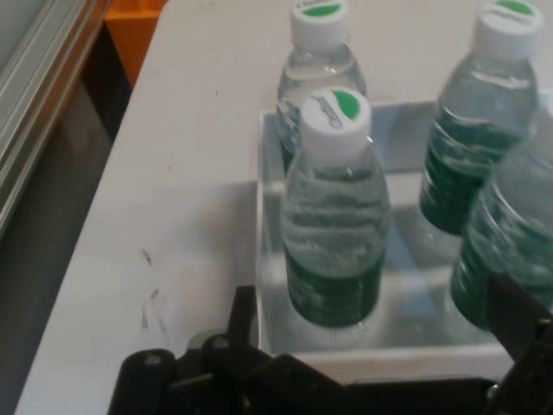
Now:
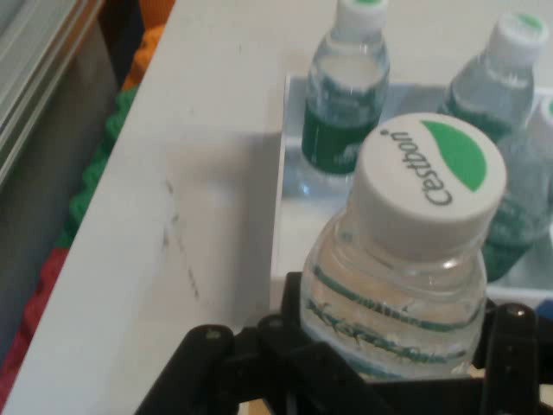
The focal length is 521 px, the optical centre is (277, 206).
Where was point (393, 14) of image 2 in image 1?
[375, 35]
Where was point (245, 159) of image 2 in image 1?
[229, 213]
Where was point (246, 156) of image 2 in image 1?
[230, 210]
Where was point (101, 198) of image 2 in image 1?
[72, 279]
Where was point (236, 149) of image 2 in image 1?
[218, 203]
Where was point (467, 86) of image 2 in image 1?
[457, 96]
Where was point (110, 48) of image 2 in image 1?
[101, 116]
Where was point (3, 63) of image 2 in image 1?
out of view
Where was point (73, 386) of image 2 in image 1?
out of view
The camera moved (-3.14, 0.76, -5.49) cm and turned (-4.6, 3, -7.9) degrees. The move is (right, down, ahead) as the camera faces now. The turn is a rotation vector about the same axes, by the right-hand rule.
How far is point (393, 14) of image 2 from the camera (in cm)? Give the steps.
In image 1: (375, 35)
Lens distortion: small
Without the rotation = (375, 35) rotated by (4.6, -3, 7.9) degrees = (375, 3)
Parallax in x = 375 - 393 = -18 px
Pixels from centre = 375 - 277 = 98 px
Depth = (focal length * move right - pixels from centre * move ahead) / parallax = (521 * (-3.14) - 98 * (-5.49)) / (-18) = (-1635.94 - (-538.02)) / (-18) = -1097.92 / (-18) = 61.0 cm
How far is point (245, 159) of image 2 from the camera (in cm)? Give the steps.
In image 1: (229, 213)
Lens distortion: small
Without the rotation = (229, 213) rotated by (4.6, -3, 7.9) degrees = (204, 163)
Parallax in x = 204 - 245 = -41 px
Pixels from centre = 204 - 277 = -73 px
Depth = (focal length * move right - pixels from centre * move ahead) / parallax = (521 * (-3.14) - (-73) * (-5.49)) / (-41) = (-1635.94 - 400.77) / (-41) = -2036.71 / (-41) = 49.7 cm
